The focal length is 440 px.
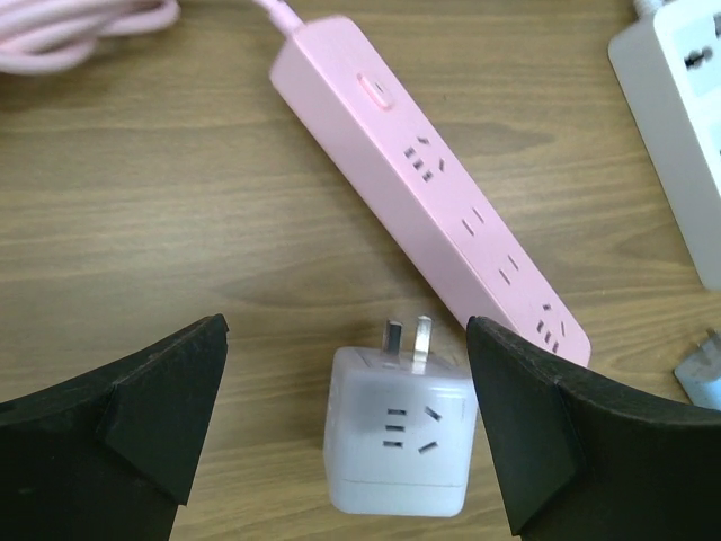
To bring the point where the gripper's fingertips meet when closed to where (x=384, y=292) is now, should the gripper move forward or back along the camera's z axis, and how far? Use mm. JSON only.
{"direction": "forward", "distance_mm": 76}

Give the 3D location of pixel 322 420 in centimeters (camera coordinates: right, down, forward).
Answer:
(-2.1, 7.3, 22.3)

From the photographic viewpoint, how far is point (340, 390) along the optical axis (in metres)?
0.17

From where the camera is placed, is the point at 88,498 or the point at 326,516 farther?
the point at 326,516

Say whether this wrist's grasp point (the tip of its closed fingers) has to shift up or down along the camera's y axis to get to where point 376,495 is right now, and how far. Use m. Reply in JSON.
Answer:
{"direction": "down", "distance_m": 0.067}

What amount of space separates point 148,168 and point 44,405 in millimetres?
155

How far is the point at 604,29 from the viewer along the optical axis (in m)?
0.24

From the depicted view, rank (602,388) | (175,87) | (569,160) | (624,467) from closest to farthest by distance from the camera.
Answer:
(624,467) → (602,388) → (175,87) → (569,160)

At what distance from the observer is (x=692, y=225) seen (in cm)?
24.2

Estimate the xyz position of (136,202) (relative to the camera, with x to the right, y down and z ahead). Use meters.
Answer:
(-0.106, -0.035, 0.205)

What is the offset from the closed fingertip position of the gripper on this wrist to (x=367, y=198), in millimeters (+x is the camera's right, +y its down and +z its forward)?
(8, -51, 46)

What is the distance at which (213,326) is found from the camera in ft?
0.46

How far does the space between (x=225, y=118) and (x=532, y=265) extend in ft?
0.54

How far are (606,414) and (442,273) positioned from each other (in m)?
0.13

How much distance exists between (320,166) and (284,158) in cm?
1.8

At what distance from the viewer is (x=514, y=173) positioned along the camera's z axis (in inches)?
9.22

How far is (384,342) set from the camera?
19.7 cm

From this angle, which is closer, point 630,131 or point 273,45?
point 273,45

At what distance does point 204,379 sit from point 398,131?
124 mm

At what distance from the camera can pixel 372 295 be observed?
0.23 m

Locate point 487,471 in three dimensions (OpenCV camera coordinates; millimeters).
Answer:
(67, 106, 238)

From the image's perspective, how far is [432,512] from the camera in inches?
6.69

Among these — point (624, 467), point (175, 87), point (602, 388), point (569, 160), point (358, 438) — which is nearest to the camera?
point (624, 467)

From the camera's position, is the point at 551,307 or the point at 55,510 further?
the point at 551,307

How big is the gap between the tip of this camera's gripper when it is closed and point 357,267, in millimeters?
77

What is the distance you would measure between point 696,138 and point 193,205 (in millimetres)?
250

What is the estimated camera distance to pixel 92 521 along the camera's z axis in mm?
79
